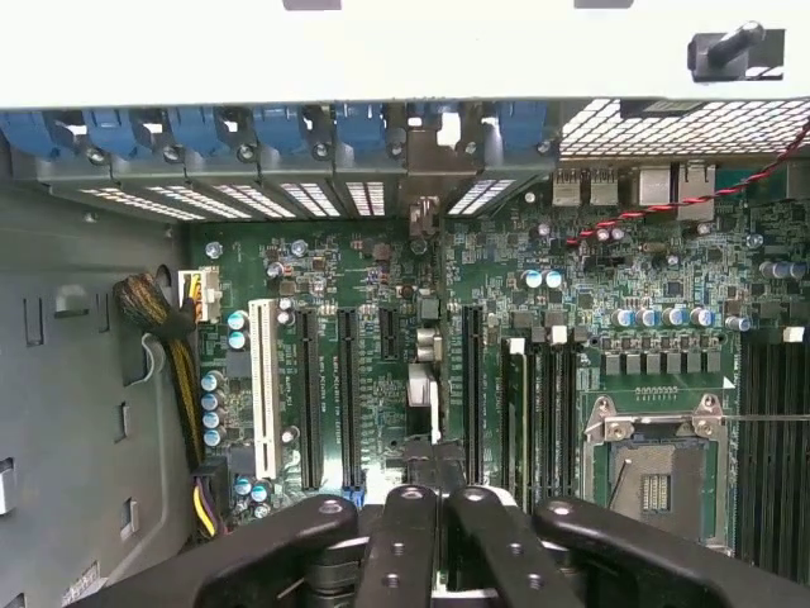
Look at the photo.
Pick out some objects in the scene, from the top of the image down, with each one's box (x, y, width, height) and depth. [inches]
1. blue plastic clip: [82, 109, 70, 51], 4.7 in
2. blue plastic clip: [0, 111, 76, 49], 4.7 in
3. cylindrical capacitor: [521, 270, 22, 19], 9.5 in
4. cylindrical capacitor: [543, 270, 19, 19], 9.5 in
5. white expansion slot: [248, 299, 34, 180], 9.1 in
6. black memory slot: [462, 305, 23, 179], 9.5 in
7. cylindrical capacitor: [690, 307, 24, 21], 9.6 in
8. black memory slot: [338, 308, 25, 181], 9.7 in
9. cylindrical capacitor: [635, 308, 22, 20], 9.6 in
10. cylindrical capacitor: [662, 308, 24, 19], 9.6 in
11. black memory slot: [296, 309, 27, 181], 9.5 in
12. cylindrical capacitor: [611, 309, 23, 19], 9.6 in
13. cylindrical capacitor: [227, 310, 21, 21], 9.3 in
14. cylindrical capacitor: [725, 317, 27, 15], 9.9 in
15. cylindrical capacitor: [228, 332, 21, 19], 9.4 in
16. cylindrical capacitor: [200, 370, 24, 23], 9.4 in
17. cylindrical capacitor: [200, 390, 25, 22], 9.4 in
18. cylindrical capacitor: [202, 408, 23, 21], 9.4 in
19. cylindrical capacitor: [204, 427, 23, 20], 9.5 in

